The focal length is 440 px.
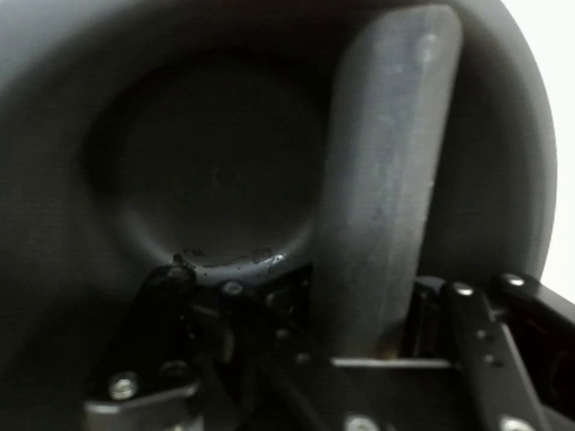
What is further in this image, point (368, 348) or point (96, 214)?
point (96, 214)

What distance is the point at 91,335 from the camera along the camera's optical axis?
150 millimetres

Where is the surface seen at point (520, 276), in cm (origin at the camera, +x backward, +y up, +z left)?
(-13.3, -1.8, -6.7)

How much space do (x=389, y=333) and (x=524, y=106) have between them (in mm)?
64

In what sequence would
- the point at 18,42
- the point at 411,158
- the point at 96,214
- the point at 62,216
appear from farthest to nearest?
the point at 96,214, the point at 62,216, the point at 411,158, the point at 18,42

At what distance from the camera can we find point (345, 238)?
0.106 meters

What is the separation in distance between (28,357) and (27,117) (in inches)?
2.97

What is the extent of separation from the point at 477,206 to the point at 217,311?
0.286ft

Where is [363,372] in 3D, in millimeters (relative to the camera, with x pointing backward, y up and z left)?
(-90, -32, -15)

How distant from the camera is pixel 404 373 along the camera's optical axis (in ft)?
0.312

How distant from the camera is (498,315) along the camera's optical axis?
0.120m

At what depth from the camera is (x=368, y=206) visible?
0.333 feet

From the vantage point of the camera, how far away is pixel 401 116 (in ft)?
0.310

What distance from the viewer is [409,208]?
101 mm

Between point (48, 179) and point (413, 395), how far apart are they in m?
0.113

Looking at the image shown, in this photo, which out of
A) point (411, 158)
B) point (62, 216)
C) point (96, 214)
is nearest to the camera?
point (411, 158)

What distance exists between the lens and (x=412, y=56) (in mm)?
90

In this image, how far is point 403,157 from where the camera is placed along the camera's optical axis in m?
0.097

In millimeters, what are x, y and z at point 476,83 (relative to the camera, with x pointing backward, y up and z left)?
(-108, 31, -44)

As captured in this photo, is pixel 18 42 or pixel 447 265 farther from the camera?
pixel 447 265

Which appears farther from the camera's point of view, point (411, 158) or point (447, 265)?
point (447, 265)

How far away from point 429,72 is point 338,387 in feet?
0.209

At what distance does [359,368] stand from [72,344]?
101 millimetres
